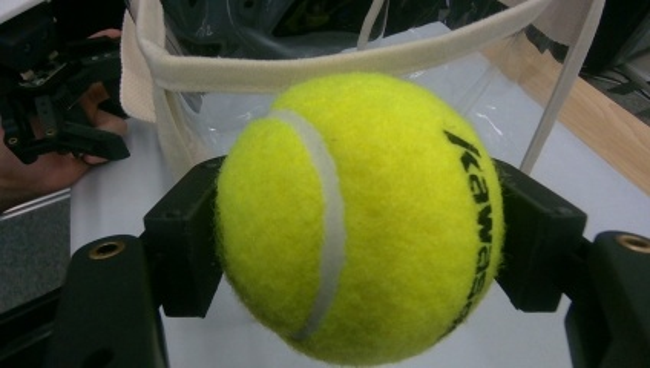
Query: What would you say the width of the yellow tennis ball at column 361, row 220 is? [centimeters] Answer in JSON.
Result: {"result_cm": 5.2}
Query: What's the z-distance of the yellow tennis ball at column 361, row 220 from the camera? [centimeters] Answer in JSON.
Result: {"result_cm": 4.8}
